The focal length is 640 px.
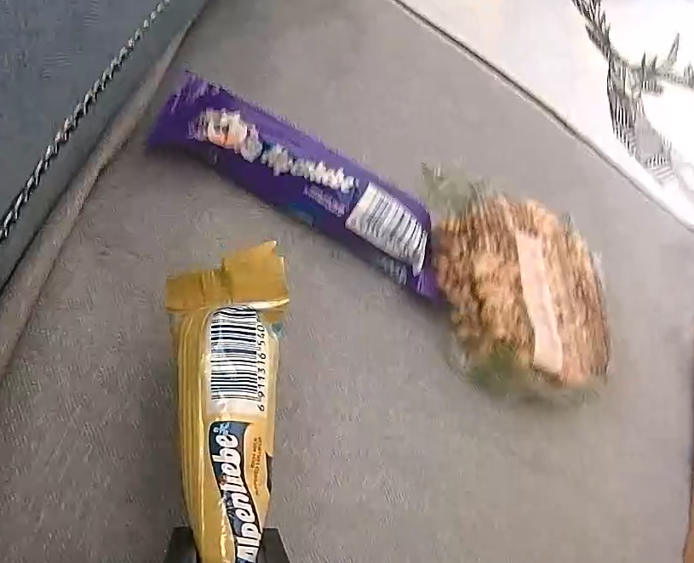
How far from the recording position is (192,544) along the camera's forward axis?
0.117 m

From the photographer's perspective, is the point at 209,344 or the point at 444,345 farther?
the point at 444,345

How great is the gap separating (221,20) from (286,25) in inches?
1.18

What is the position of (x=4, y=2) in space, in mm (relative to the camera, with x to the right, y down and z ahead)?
(-55, -51, 90)

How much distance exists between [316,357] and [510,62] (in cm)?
23.2

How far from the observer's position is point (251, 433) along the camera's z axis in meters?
0.137

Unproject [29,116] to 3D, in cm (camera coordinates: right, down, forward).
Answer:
(-6.7, -3.9, 12.4)

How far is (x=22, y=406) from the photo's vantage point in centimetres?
16.3

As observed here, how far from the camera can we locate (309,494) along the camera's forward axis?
0.190 metres

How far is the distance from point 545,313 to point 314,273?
0.088m

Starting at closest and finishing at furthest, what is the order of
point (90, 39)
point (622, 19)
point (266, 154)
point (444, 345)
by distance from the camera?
point (90, 39) → point (266, 154) → point (444, 345) → point (622, 19)

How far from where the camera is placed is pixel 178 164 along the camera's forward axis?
0.224 metres

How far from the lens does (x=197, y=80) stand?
22.3 centimetres

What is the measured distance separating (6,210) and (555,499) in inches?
8.54

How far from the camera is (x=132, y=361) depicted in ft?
0.606

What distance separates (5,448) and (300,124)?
16.7 centimetres

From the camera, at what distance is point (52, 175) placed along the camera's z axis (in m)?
0.167

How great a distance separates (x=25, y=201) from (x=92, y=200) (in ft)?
0.166

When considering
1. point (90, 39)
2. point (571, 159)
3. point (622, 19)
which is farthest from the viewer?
point (622, 19)

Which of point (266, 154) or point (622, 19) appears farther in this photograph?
point (622, 19)

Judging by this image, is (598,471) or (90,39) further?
(598,471)

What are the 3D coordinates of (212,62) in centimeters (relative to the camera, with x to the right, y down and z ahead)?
(-5.3, -9.5, 25.6)

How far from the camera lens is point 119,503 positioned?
0.164 metres
